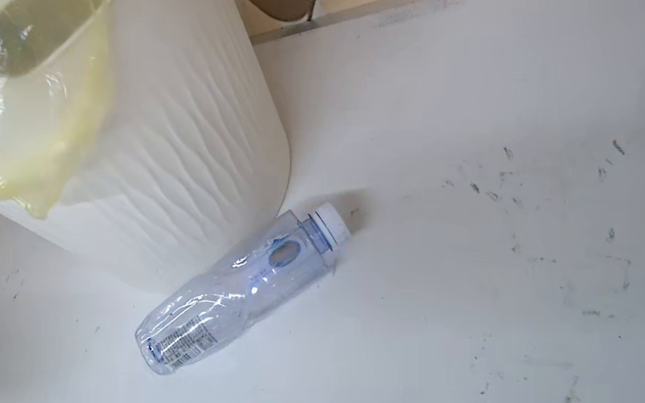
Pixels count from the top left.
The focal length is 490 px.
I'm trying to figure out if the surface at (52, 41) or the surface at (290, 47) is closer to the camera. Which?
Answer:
the surface at (52, 41)
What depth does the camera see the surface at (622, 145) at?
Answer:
about 39.7 centimeters
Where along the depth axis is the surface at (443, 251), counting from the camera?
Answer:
about 38.9 centimeters
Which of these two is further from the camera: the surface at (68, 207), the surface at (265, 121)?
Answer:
the surface at (265, 121)
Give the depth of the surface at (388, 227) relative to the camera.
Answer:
about 41.1 centimeters
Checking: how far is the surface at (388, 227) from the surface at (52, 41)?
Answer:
about 28.0 centimeters
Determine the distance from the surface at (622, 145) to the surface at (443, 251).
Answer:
about 14.4 centimeters
